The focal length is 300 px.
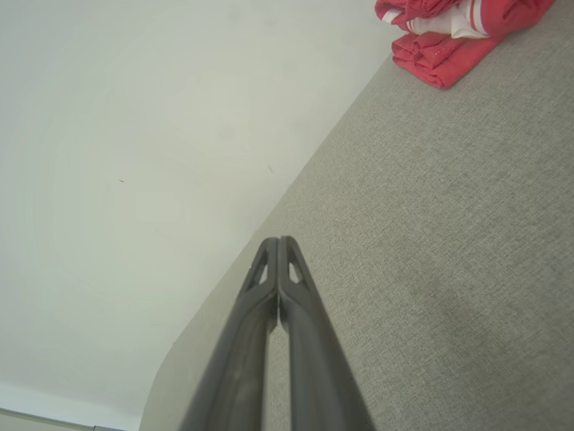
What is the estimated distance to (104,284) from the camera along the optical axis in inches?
28.21

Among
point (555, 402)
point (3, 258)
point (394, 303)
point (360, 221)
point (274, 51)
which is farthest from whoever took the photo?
point (3, 258)

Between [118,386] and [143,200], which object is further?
[118,386]

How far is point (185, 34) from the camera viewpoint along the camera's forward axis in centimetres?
50.8

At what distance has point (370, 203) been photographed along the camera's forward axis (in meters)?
0.273

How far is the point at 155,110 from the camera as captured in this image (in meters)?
0.554

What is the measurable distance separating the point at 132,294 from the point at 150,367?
297 mm

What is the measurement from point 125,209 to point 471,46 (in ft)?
2.119

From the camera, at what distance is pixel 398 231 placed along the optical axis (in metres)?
0.222

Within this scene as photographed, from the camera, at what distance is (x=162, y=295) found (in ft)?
2.436

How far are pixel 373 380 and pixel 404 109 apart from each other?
0.263 metres

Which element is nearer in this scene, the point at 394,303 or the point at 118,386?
the point at 394,303

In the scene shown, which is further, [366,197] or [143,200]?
[143,200]

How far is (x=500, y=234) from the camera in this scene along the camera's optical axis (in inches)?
6.16

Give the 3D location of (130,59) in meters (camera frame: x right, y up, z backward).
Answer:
(-0.269, 0.267, -0.517)

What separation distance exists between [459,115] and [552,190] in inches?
4.20

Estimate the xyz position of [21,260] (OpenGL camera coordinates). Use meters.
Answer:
(-0.627, -0.106, -0.671)

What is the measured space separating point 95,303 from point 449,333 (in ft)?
2.777

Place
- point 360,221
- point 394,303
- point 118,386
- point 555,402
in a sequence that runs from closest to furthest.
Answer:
point 555,402
point 394,303
point 360,221
point 118,386

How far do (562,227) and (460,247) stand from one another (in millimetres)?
49

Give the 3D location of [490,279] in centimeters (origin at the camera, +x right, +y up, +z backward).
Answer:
(10.8, -3.4, -14.9)

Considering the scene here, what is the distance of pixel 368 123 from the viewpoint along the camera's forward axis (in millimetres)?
377

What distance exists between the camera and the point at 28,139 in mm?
558
